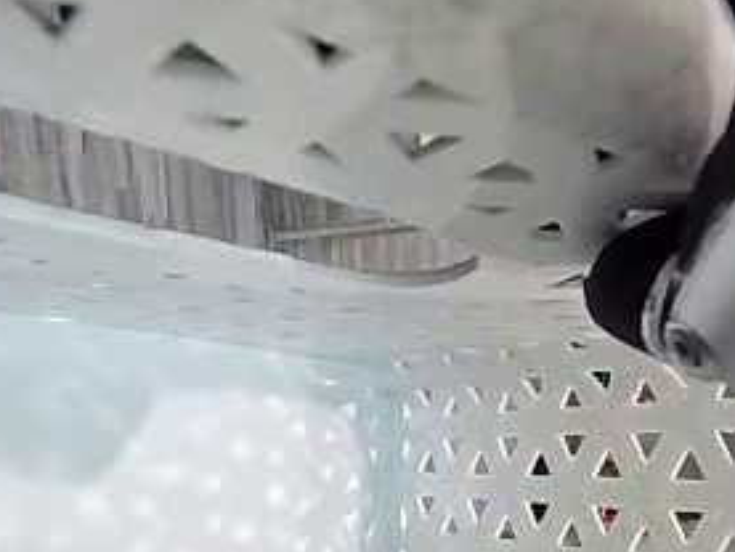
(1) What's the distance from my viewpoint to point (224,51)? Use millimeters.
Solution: Roughly 64 millimeters.
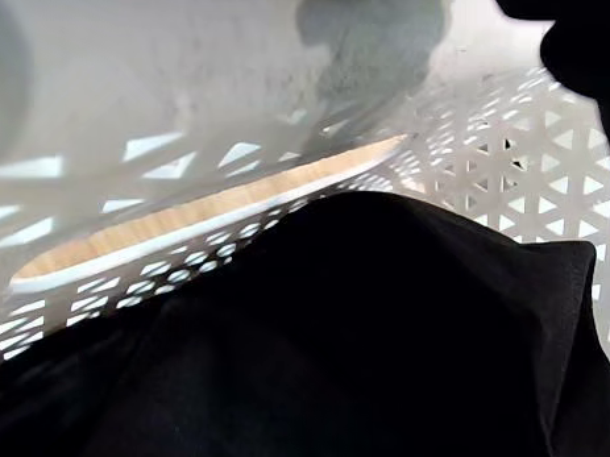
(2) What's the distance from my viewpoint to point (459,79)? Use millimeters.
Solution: Roughly 98 millimeters.
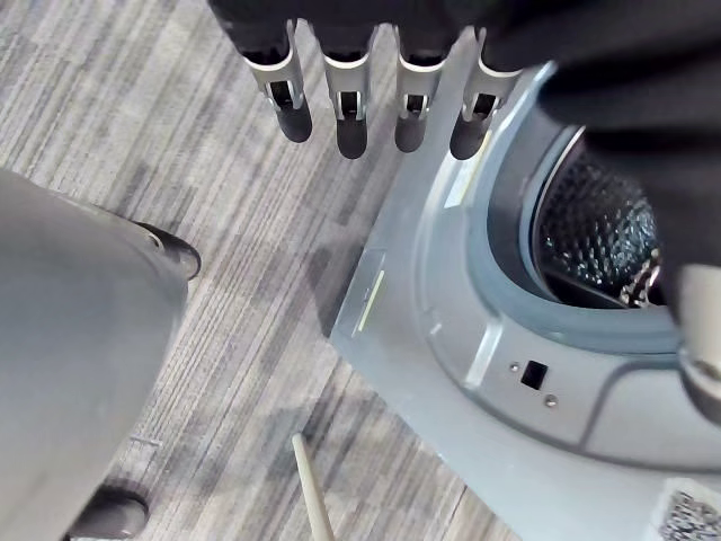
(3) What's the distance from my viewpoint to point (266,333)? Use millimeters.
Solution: Roughly 567 millimeters.
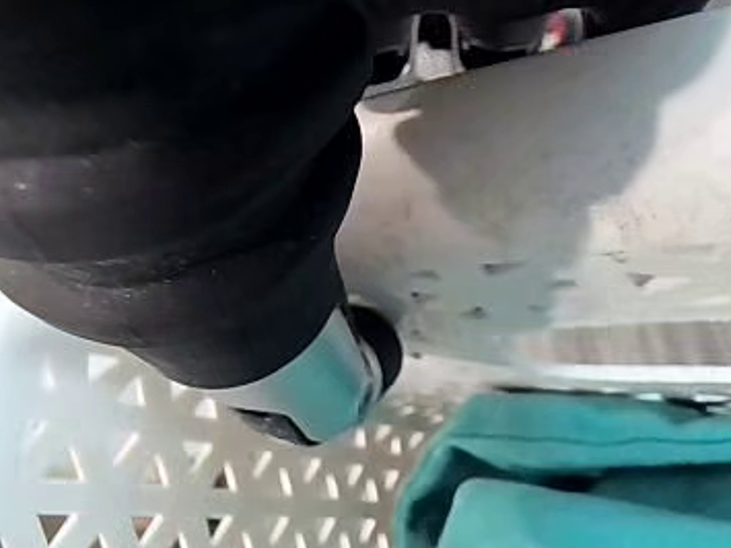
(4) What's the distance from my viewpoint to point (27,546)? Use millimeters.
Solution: Roughly 111 millimeters.
